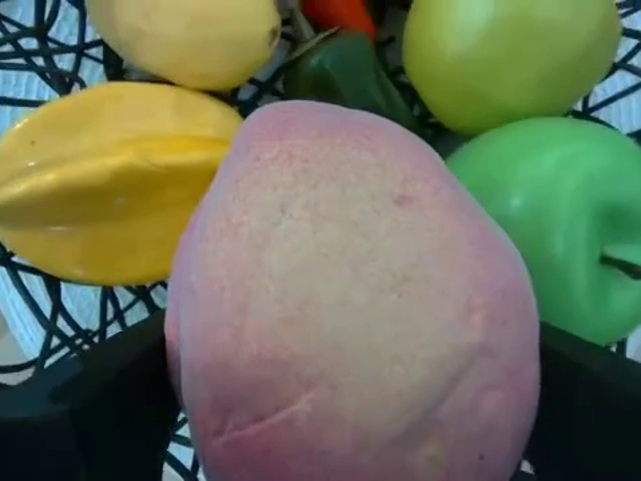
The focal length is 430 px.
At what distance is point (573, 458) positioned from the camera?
7.6 cm

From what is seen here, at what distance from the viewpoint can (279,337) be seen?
0.219 feet

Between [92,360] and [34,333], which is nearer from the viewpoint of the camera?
[92,360]

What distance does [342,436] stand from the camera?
2.60 inches

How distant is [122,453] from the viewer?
0.227 ft

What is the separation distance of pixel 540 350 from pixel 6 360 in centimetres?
28.1

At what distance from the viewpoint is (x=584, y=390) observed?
7.4cm

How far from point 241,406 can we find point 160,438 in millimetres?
29

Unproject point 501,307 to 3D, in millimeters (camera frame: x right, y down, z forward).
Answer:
(30, 11, 74)

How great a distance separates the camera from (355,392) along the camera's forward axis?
6.6 centimetres

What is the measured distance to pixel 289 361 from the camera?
6.6 cm

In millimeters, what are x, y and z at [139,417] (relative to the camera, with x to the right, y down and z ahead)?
(-32, 31, 75)

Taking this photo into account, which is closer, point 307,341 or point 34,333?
point 307,341

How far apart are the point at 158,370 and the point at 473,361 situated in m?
0.06

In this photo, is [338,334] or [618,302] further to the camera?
[618,302]

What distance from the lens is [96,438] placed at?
0.06 meters

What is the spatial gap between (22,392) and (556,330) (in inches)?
3.74
